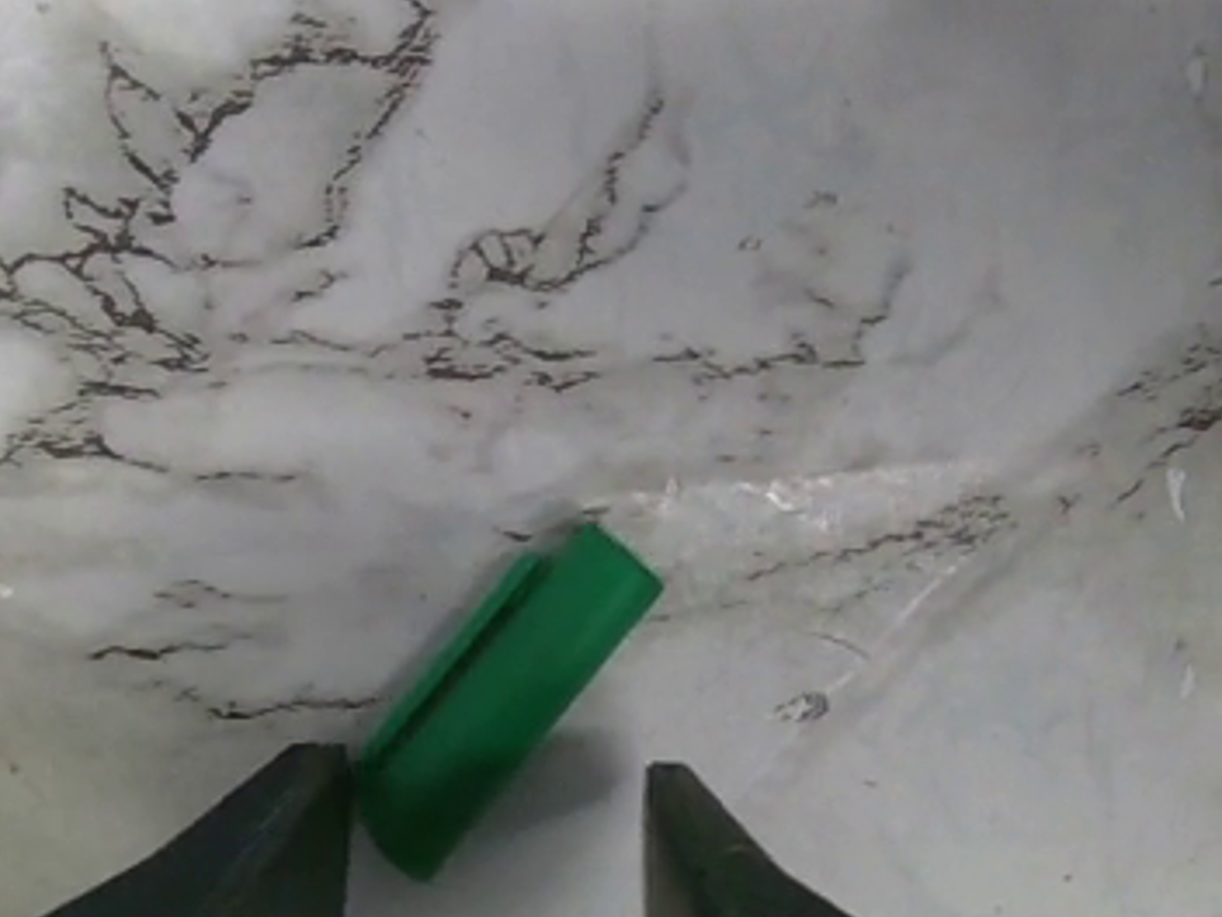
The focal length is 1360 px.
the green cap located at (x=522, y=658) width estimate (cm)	1.4
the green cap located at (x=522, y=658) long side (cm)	4.2
